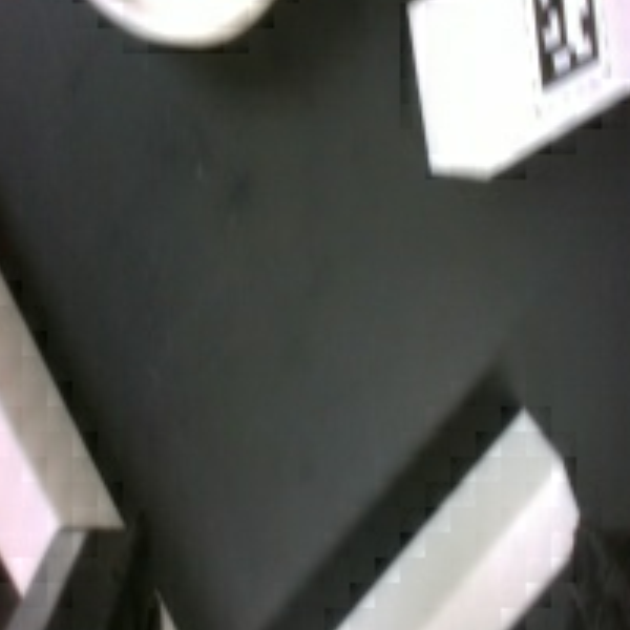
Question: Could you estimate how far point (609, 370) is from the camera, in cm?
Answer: 21

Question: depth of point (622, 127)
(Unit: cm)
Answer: 20

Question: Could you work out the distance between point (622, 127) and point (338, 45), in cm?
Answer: 12

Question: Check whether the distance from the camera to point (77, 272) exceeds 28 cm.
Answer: no

